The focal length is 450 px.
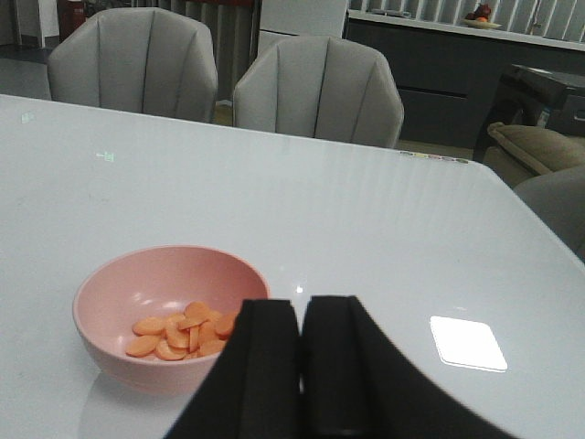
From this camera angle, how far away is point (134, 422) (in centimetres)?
29.2

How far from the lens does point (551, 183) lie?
729 millimetres

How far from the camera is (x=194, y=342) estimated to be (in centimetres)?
34.3

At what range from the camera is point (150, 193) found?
0.596 m

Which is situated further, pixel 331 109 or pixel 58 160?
pixel 331 109

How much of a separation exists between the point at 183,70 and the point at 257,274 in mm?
1112

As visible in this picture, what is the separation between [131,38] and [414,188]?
103.8 cm

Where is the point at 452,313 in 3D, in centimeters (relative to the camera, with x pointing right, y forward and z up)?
(16.0, 44.4, -10.2)

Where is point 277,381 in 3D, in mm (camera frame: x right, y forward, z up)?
(-2, 86, -33)

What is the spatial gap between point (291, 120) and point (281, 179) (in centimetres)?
68.0

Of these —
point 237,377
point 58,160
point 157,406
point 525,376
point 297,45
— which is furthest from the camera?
point 297,45

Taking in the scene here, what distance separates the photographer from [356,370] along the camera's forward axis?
9.0cm

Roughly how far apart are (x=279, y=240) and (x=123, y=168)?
28.2cm

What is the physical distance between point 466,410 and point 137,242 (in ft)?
1.490

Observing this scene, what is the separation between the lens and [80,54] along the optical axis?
1.303 metres

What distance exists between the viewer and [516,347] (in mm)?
410

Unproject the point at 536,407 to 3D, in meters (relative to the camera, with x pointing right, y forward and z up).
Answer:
(0.189, 0.349, -0.153)

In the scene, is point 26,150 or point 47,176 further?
point 26,150

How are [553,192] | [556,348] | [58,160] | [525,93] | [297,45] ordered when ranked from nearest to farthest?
1. [556,348]
2. [58,160]
3. [553,192]
4. [297,45]
5. [525,93]

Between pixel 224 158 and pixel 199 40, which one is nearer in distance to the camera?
pixel 224 158

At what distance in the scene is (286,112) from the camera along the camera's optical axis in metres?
1.334

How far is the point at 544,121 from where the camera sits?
1.704 metres

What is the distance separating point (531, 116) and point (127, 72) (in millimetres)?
1515
